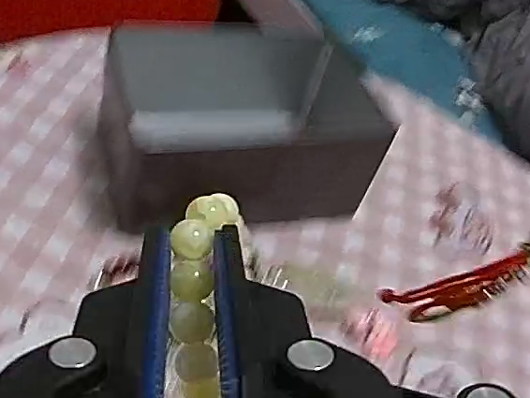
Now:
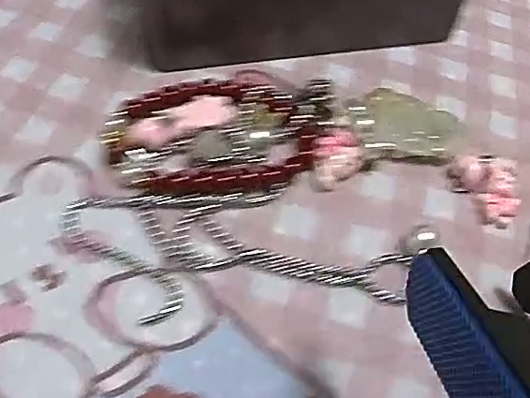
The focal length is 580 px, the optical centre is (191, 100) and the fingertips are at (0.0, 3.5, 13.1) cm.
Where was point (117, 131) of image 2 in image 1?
[99, 286]
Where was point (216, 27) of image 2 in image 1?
[173, 204]
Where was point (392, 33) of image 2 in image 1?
[310, 208]
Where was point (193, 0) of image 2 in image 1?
[157, 187]
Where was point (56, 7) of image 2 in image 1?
[44, 174]
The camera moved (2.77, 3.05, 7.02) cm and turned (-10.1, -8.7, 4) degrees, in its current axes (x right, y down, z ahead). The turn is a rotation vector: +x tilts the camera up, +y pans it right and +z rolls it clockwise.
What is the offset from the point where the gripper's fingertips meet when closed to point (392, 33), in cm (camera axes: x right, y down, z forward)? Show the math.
Same point in image 1: (310, 208)
Lens distortion: too large to triangulate
Estimated depth ≈ 23.4 cm
Right of the camera ≈ 8.5 cm
Down from the camera ≈ -2.8 cm
Offset = (right, down, depth) − fingertips = (8.5, -2.8, 23.4) − (0.0, 3.5, 13.1) = (8.5, -6.3, 10.3) cm
Between the fingers? no
